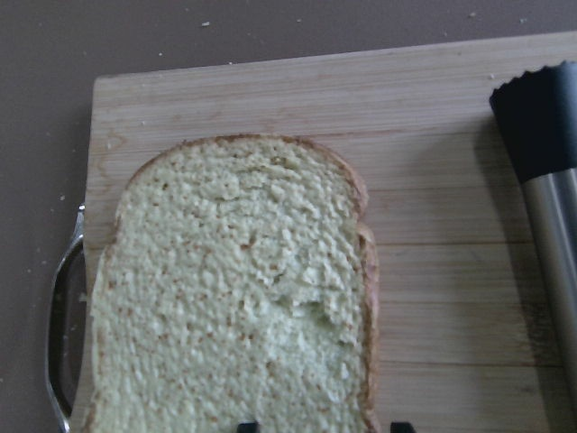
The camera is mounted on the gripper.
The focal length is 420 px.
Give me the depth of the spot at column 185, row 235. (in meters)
Looks like 0.163 m.
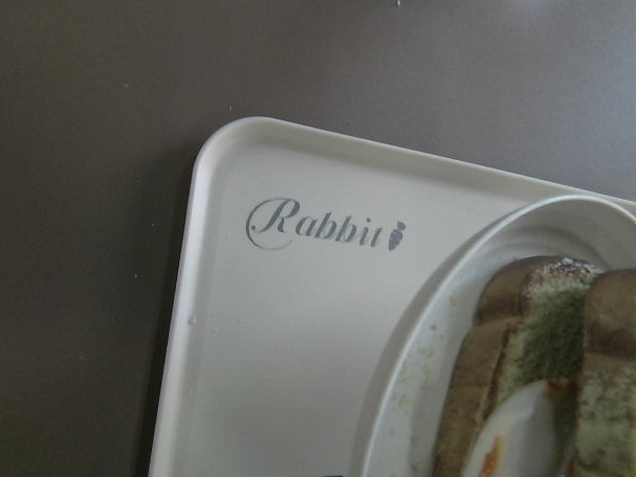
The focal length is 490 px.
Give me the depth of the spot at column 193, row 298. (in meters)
Looks like 0.216 m.
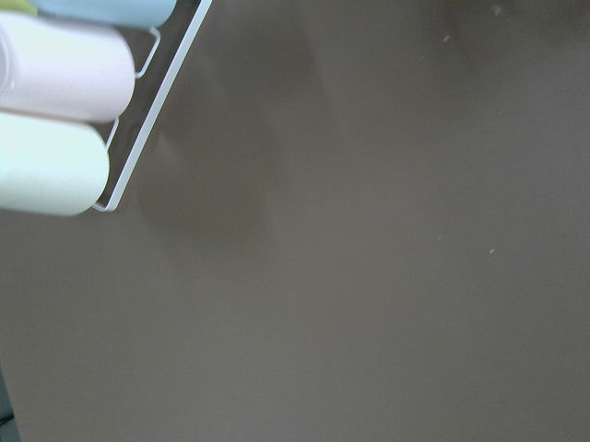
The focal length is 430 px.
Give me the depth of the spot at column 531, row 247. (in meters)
Looks like 0.316 m.
